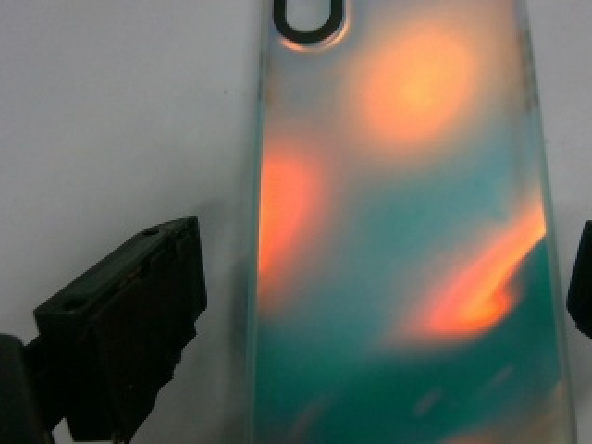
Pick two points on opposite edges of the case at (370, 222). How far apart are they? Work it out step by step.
Physical size ≈ 8.1 cm
Edge pixels: (243, 222), (550, 222)
Apparent size = 550 - 243 = 307 px
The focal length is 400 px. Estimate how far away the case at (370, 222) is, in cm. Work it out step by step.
Depth = focal length · physical size / apparent size = 400 · 8.1 / 307 = 10.6 cm
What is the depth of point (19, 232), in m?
0.109
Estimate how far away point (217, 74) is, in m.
0.117
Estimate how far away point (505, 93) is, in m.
0.111
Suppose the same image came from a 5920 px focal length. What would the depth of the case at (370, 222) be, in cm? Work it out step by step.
Depth = focal length · physical size / apparent size = 5920 · 8.1 / 307 = 156.2 cm
